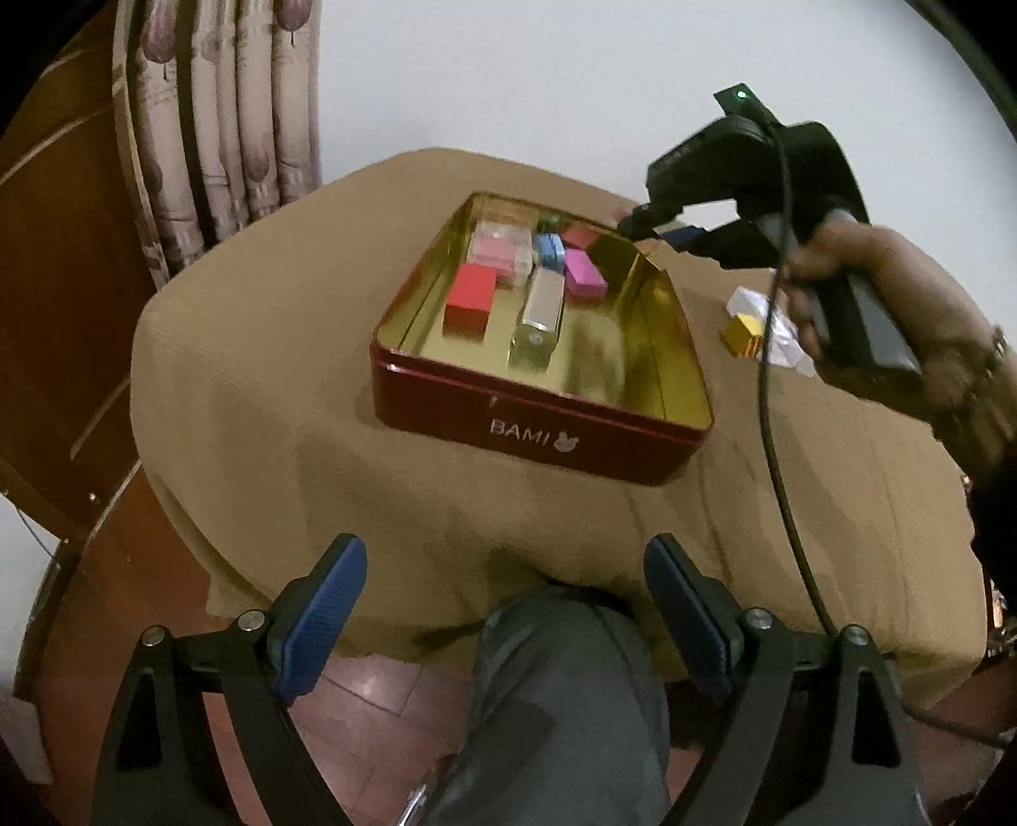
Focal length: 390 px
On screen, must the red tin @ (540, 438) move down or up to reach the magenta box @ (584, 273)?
up
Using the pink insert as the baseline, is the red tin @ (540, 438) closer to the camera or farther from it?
closer
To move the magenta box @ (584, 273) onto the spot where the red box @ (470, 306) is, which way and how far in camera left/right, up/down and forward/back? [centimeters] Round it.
left: 9 cm, down: 5 cm and back: 5 cm
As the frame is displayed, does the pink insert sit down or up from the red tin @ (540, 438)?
up
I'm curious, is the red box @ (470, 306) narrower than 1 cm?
nope
